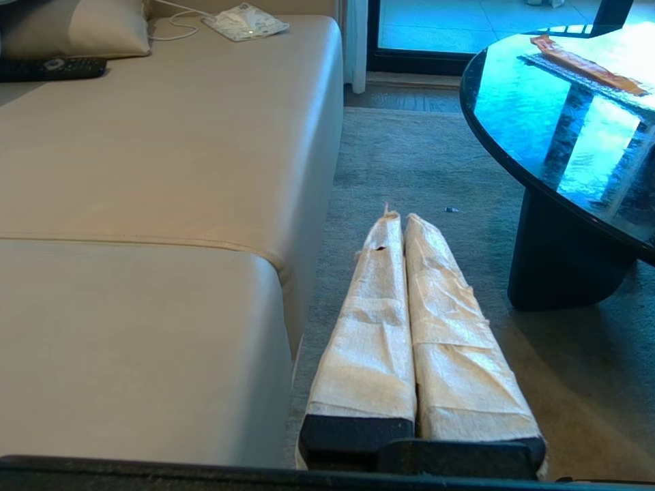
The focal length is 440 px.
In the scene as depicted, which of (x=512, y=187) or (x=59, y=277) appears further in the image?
(x=512, y=187)

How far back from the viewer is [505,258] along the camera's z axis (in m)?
1.044

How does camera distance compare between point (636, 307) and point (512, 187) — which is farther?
point (512, 187)

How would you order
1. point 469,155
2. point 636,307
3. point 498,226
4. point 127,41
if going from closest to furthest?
point 127,41 → point 636,307 → point 498,226 → point 469,155

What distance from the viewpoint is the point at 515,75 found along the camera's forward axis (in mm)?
787

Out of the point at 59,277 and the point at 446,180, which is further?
the point at 446,180

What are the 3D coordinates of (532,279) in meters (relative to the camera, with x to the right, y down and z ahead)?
(0.405, 0.067, 0.842)

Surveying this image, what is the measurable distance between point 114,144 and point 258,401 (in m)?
0.436

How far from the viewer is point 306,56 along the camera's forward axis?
0.847 metres

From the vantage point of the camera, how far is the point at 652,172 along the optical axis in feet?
1.819

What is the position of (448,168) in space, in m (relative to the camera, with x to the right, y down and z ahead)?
(0.372, -0.234, 1.333)

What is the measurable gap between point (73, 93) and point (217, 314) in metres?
0.550

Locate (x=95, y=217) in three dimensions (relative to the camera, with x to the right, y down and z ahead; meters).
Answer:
(-0.265, -0.032, 0.524)

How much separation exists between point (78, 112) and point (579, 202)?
0.724m

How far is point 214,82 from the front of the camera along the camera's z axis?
764 millimetres

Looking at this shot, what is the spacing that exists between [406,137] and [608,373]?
946 mm

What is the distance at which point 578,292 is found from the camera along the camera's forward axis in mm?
883

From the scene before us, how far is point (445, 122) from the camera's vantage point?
61.07 inches

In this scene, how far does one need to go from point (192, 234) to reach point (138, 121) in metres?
0.280

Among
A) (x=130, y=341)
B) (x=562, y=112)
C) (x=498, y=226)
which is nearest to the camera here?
(x=130, y=341)

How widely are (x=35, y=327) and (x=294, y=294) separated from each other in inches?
10.31

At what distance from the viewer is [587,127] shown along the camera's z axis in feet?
2.110

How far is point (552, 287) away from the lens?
0.861 meters
